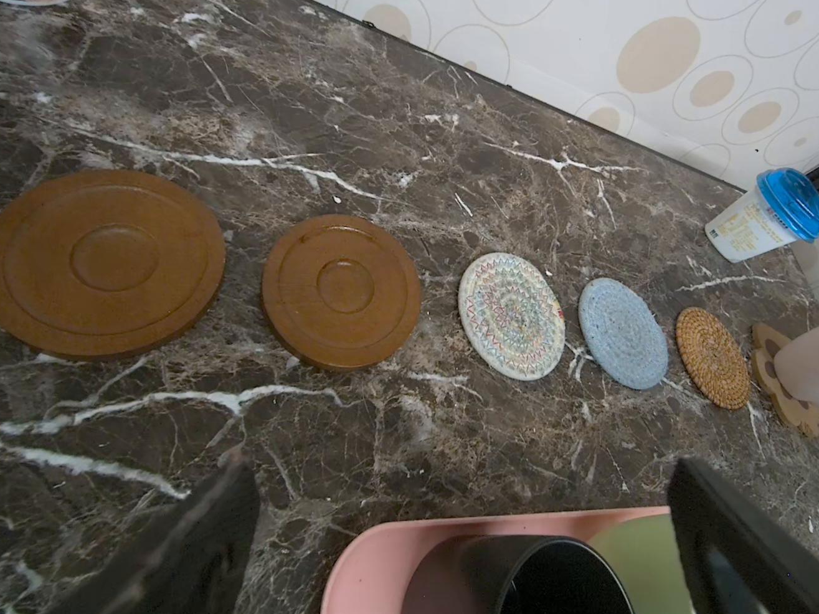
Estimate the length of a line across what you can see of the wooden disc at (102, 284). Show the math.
Physical size ~ 10.7 cm
Edge pixels: (88, 171), (111, 356)
Size in the image = sqrt((111 - 88)**2 + (356 - 171)**2) = 186 px
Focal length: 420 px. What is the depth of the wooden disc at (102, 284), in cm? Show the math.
Distance = focal length * physical size / size in the image = 420 * 10.7 / 186 = 24.2 cm
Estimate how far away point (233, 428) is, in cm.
23.4
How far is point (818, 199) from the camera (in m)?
0.525
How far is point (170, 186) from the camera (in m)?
0.266
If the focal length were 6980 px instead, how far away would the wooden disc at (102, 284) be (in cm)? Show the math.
Distance = focal length * physical size / size in the image = 6980 * 10.7 / 186 = 401.5 cm
